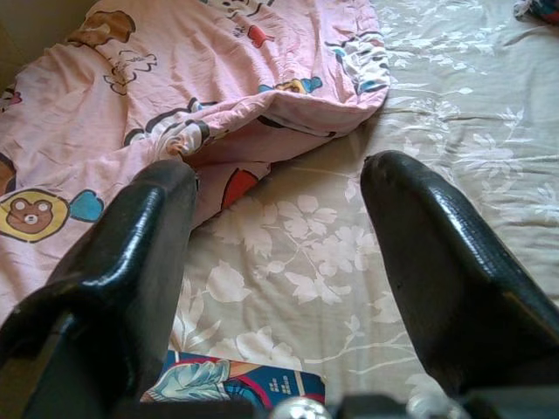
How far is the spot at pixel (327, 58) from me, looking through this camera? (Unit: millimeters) ~631 mm
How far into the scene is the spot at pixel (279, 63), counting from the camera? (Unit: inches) ~24.6 in
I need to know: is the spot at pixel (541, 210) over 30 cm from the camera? yes
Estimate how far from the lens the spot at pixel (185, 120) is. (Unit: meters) ~0.409 m
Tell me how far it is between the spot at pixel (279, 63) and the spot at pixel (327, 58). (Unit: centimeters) ~8.9 cm
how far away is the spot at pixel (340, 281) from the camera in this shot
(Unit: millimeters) ~382 mm
